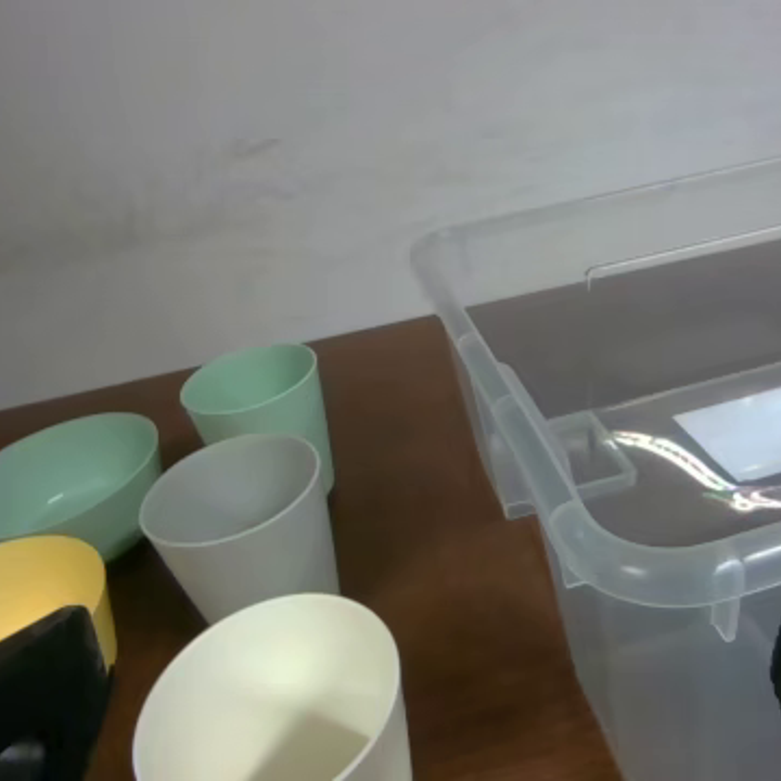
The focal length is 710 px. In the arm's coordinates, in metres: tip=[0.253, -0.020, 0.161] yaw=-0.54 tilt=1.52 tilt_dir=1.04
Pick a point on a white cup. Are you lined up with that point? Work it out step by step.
White cup: pixel (274, 706)
Going straight down, the gripper lands: below the picture
Gap right in the picture ≈ -0.082 m
Gap up in the picture ≈ 0.096 m
Picture right, in the arm's axes = (cos(yaw), sin(yaw)) = (cos(-0.54), sin(-0.54)) = (0.858, -0.514)
Picture up, in the arm's axes = (-sin(yaw), cos(yaw)) = (0.514, 0.858)
Move = gap right · picture right + gap up · picture up = -0.082 · (0.858, -0.514) + 0.096 · (0.514, 0.858) = (-0.021, 0.125) m
New position = tip + move = (0.253, -0.020) + (-0.021, 0.125) = (0.232, 0.105) m
Distance to move = √((-0.021)² + 0.125²) = 0.127 m
Lined up (within 0.02 m)? 0.127 ≥ 0.02, so no
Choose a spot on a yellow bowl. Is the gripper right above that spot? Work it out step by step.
Yellow bowl: pixel (27, 575)
Going straight down, the gripper lands: below the picture
Gap right in the picture ≈ -0.229 m
Gap up in the picture ≈ 0.187 m
Picture right, in the arm's axes = (cos(yaw), sin(yaw)) = (cos(-0.54), sin(-0.54)) = (0.858, -0.514)
Picture up, in the arm's axes = (-sin(yaw), cos(yaw)) = (0.514, 0.858)
Move = gap right · picture right + gap up · picture up = -0.229 · (0.858, -0.514) + 0.187 · (0.514, 0.858) = (-0.100, 0.278) m
New position = tip + move = (0.253, -0.020) + (-0.100, 0.278) = (0.153, 0.258) m
Distance to move = √((-0.100)² + 0.278²) = 0.295 m
Lined up (within 0.02 m)? 0.295 ≥ 0.02, so no
